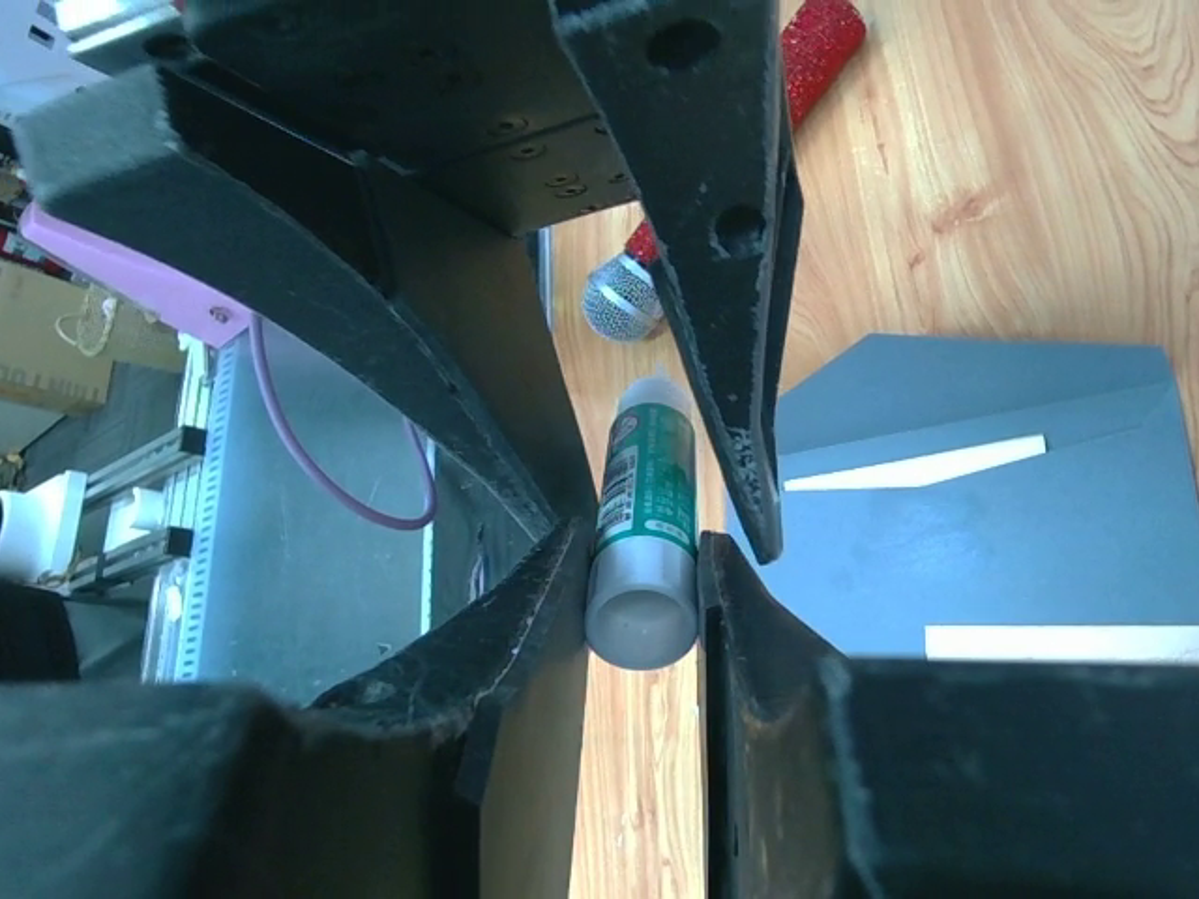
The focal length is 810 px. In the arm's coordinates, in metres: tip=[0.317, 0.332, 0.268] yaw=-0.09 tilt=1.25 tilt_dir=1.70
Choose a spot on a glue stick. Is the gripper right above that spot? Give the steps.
Glue stick: at (643, 566)
Where the gripper would land: (645, 542)
Error right in the image ≈ 0.011 m
Error up in the image ≈ -0.008 m
Image right, in the arm's axes = (cos(yaw), sin(yaw)) = (cos(-0.09), sin(-0.09)) = (0.996, -0.090)
Image up, in the arm's axes = (-sin(yaw), cos(yaw)) = (0.090, 0.996)
Move = error right × image right + error up × image up = 0.011 × (0.996, -0.090) + (-0.008) × (0.090, 0.996) = (0.010, -0.009) m
New position = tip + move = (0.317, 0.332) + (0.010, -0.009) = (0.327, 0.323) m
Length of the move = √(0.010² + (-0.009)²) = 0.013 m
Lined up (within 0.02 m)? 0.013 < 0.02, so yes
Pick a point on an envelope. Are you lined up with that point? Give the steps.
Envelope: at (997, 519)
Where the gripper would land: (645, 542)
Error right in the image ≈ 0.012 m
Error up in the image ≈ 0.049 m
Image right, in the arm's axes = (cos(yaw), sin(yaw)) = (cos(-0.09), sin(-0.09)) = (0.996, -0.090)
Image up, in the arm's axes = (-sin(yaw), cos(yaw)) = (0.090, 0.996)
Move = error right × image right + error up × image up = 0.012 × (0.996, -0.090) + 0.049 × (0.090, 0.996) = (0.016, 0.048) m
New position = tip + move = (0.317, 0.332) + (0.016, 0.048) = (0.333, 0.380) m
Length of the move = √(0.016² + 0.048²) = 0.051 m
Lined up (within 0.02 m)? 0.051 ≥ 0.02, so no
